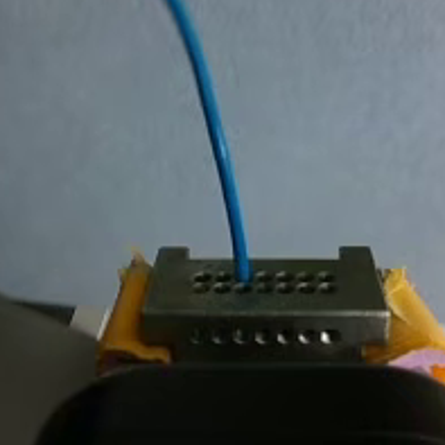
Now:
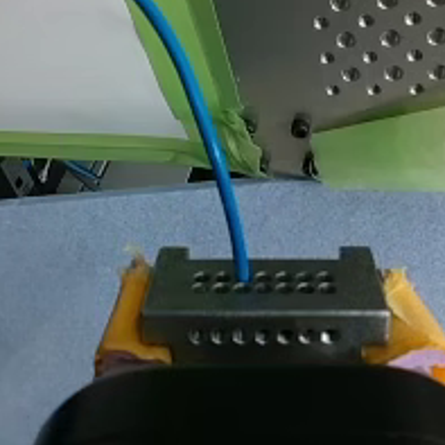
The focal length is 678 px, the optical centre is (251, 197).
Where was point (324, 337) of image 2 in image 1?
moved
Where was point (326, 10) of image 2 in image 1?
out of view
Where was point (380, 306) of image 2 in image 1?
on the gripper
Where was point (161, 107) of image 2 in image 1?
out of view
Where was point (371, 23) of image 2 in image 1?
out of view
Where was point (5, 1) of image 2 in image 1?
out of view
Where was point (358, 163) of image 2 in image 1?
out of view
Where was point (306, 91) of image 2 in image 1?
out of view
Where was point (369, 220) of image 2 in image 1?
out of view
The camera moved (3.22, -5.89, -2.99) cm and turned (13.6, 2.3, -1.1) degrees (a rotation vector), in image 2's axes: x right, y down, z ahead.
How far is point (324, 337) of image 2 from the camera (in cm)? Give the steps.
Match in image 1: it moved, so can't triangulate
Estimated depth ≈ 11.1 cm
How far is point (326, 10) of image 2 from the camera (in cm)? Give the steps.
Match in image 1: out of view, so can't triangulate
Estimated depth ≈ 30.1 cm
